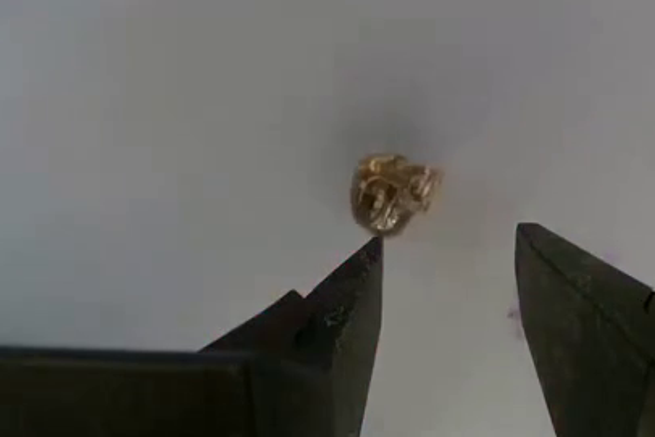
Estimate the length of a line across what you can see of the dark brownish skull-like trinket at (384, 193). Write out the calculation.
Real size ≈ 2.1 cm
Endpoints: (353, 181), (425, 209)
Size in the image = √((425 − 353)² + (209 − 181)²) = 77 px
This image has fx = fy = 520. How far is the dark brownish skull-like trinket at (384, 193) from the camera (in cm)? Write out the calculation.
Distance from the camera = focal length × real size ÷ size in the image = 520 × 2.1 ÷ 77 = 14.2 cm
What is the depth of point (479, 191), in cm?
14.6
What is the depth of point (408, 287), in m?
0.15
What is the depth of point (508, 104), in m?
0.14
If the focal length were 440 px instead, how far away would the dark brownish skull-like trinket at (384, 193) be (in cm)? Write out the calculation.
Distance from the camera = focal length × real size ÷ size in the image = 440 × 2.1 ÷ 77 = 12.0 cm
